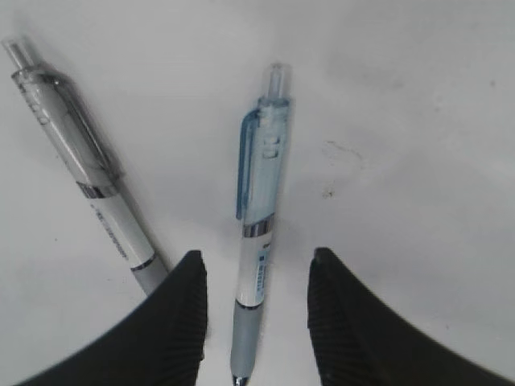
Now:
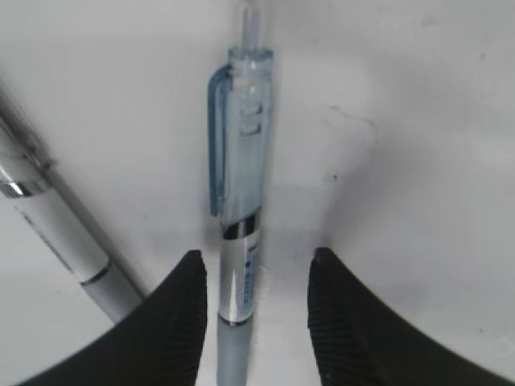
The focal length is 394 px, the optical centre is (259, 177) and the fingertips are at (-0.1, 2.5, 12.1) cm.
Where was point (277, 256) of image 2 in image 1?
[285, 254]
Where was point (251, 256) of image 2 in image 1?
[265, 251]
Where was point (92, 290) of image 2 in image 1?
[140, 275]
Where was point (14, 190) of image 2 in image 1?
[92, 192]
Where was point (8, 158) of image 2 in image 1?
[90, 168]
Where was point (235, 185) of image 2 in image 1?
[256, 195]
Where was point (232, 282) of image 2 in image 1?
[248, 273]
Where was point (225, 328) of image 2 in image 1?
[241, 311]
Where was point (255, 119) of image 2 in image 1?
[274, 147]
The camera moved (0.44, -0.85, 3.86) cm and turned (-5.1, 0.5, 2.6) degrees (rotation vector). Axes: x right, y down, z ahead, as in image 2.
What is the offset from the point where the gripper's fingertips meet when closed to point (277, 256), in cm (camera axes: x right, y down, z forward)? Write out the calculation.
Same point in image 1: (285, 254)
Lens distortion: small
With the camera's turn undone = (285, 254) rotated by (5.1, -0.5, -2.6) degrees = (284, 217)
Parallax in y = 217 - 256 = -39 px
Pixels from centre = 217 - 177 = 40 px
Depth = (focal length · move down - pixels from centre · move ahead) / parallax = (394 · (-0.85) - 40 · 3.86) / (-39) = (-334.9 - 154.4) / (-39) = -489.3 / (-39) = 12.5 cm
Right of the camera = (x - centre x) · depth / focal length = (277 - 259) · 12.5 / 394 = 0.6 cm
Down from the camera = (y - centre y) · depth / focal length = (256 - 177) · 12.5 / 394 = 2.5 cm
From the fingertips = (right, down, depth) - fingertips = (0.6, 2.5, 12.5) - (-0.1, 2.5, 12.1) = (0.7, 0.0, 0.4) cm
Between the fingers? yes
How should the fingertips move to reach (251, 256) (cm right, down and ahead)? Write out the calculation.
Same point in image 1: (265, 251)
Lens distortion: small
With the camera's turn undone = (265, 251) rotated by (5.1, -0.5, -2.6) degrees = (264, 215)
Parallax in y = 215 - 256 = -41 px
Pixels from centre = 215 - 177 = 38 px
Depth = (focal length · move down - pixels from centre · move ahead) / parallax = (394 · (-0.85) - 38 · 3.86) / (-41) = (-334.9 - 146.68) / (-41) = -481.58 / (-41) = 11.7 cm
Right of the camera = (x - centre x) · depth / focal length = (251 - 259) · 11.7 / 394 = -0.2 cm
Down from the camera = (y - centre y) · depth / focal length = (256 - 177) · 11.7 / 394 = 2.3 cm
From the fingertips = (right, down, depth) - fingertips = (-0.2, 2.3, 11.7) - (-0.1, 2.5, 12.1) = (-0.1, -0.2, -0.4) cm
Between the fingers? yes
